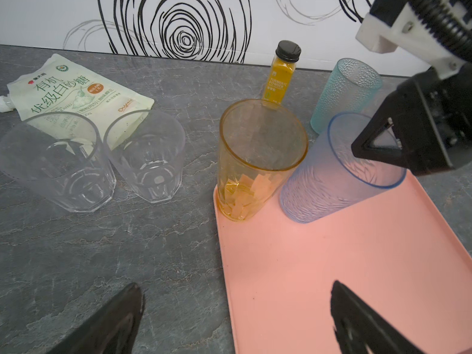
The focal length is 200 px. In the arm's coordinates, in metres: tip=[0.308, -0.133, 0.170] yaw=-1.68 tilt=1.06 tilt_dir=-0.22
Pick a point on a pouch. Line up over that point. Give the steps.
Pouch: at (74, 89)
Going straight down, the gripper lands at: (207, 308)
Offset right in the picture ≈ -0.243 m
Offset up in the picture ≈ 0.292 m
Picture right, in the arm's axes = (cos(yaw), sin(yaw)) = (cos(-1.68), sin(-1.68)) = (-0.109, -0.994)
Picture up, in the arm's axes = (-sin(yaw), cos(yaw)) = (0.994, -0.109)
Move = offset right × picture right + offset up × picture up = -0.243 × (-0.109, -0.994) + 0.292 × (0.994, -0.109) = (0.317, 0.210) m
Target = tip + move = (0.308, -0.133) + (0.317, 0.210) = (0.625, 0.077) m
Distance to move = √(0.317² + 0.210²) = 0.380 m
Lined up before moving (within 0.02 m)? 0.380 ≥ 0.02, so no
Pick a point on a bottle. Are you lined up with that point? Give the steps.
Bottle: at (283, 73)
Going straight down, the gripper lands at: (207, 308)
Offset right in the picture ≈ 0.107 m
Offset up in the picture ≈ 0.338 m
Picture right, in the arm's axes = (cos(yaw), sin(yaw)) = (cos(-1.68), sin(-1.68)) = (-0.109, -0.994)
Picture up, in the arm's axes = (-sin(yaw), cos(yaw)) = (0.994, -0.109)
Move = offset right × picture right + offset up × picture up = 0.107 × (-0.109, -0.994) + 0.338 × (0.994, -0.109) = (0.324, -0.143) m
Target = tip + move = (0.308, -0.133) + (0.324, -0.143) = (0.632, -0.276) m
Distance to move = √(0.324² + (-0.143)²) = 0.354 m
Lined up (within 0.02 m)? 0.354 ≥ 0.02, so no
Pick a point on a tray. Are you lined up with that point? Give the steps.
Tray: at (356, 258)
Going straight down, the gripper lands at: (207, 308)
Offset right in the picture ≈ 0.207 m
Offset up in the picture ≈ 0.055 m
Picture right, in the arm's axes = (cos(yaw), sin(yaw)) = (cos(-1.68), sin(-1.68)) = (-0.109, -0.994)
Picture up, in the arm's axes = (-sin(yaw), cos(yaw)) = (0.994, -0.109)
Move = offset right × picture right + offset up × picture up = 0.207 × (-0.109, -0.994) + 0.055 × (0.994, -0.109) = (0.032, -0.212) m
Target = tip + move = (0.308, -0.133) + (0.032, -0.212) = (0.340, -0.345) m
Distance to move = √(0.032² + (-0.212)²) = 0.214 m
Lined up (within 0.02 m)? 0.214 ≥ 0.02, so no
